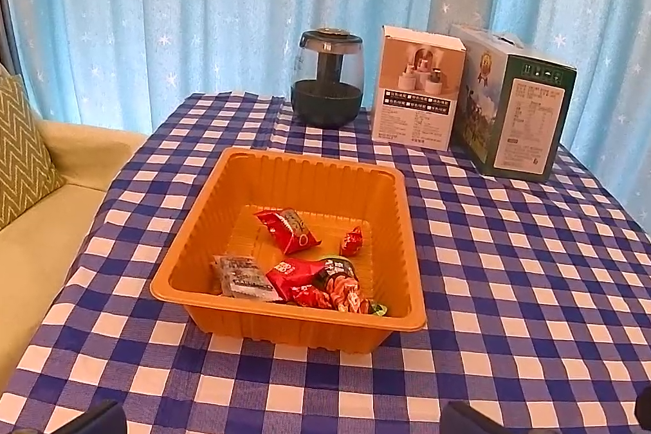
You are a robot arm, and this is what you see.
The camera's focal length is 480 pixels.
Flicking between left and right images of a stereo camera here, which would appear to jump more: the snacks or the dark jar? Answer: The snacks.
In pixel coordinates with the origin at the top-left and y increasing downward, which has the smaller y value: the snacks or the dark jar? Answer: The dark jar.
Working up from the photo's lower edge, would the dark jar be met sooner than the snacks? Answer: No.
